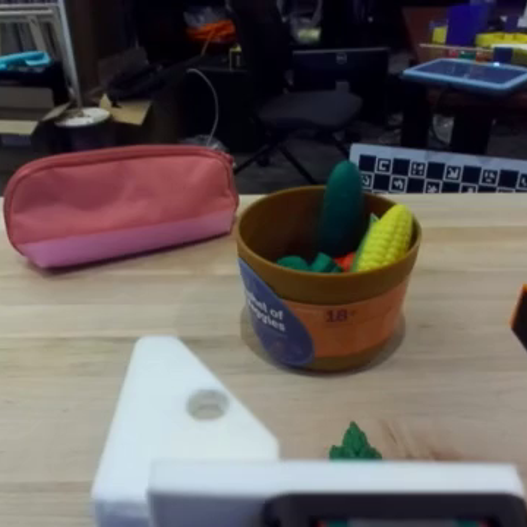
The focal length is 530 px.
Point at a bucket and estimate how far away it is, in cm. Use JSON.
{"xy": [324, 315], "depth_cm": 37.9}
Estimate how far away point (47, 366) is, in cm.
41.2
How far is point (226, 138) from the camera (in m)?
3.308
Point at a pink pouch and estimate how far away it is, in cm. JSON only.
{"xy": [106, 204], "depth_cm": 54.6}
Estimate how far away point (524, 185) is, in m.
1.562
